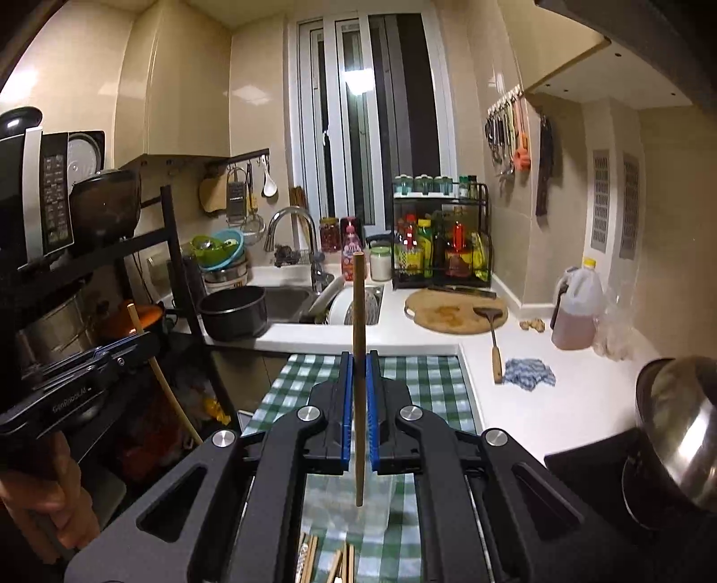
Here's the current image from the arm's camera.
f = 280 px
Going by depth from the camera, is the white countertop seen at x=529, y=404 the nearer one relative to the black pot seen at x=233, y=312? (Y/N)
Y
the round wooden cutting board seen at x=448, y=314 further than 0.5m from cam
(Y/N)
Y
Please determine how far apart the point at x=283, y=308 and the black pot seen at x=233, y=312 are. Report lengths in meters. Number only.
0.330
